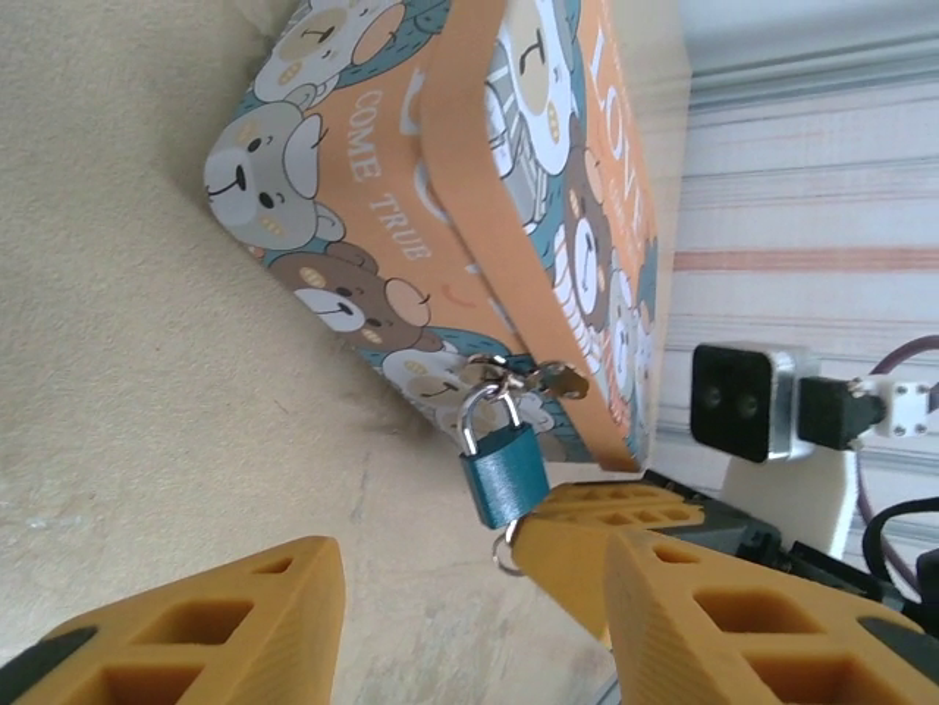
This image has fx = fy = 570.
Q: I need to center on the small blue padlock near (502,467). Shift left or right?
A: Right, no doubt.
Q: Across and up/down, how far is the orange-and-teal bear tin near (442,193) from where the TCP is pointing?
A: You'd go 0.5 centimetres left and 5.1 centimetres up.
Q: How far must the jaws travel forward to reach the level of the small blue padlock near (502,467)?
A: Around 6.6 centimetres to go.
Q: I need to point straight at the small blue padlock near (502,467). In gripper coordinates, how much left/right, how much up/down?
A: It's 1.0 centimetres right and 3.3 centimetres down in the gripper's frame.
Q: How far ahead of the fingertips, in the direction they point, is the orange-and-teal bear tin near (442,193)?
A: That'd be 4.0 centimetres.
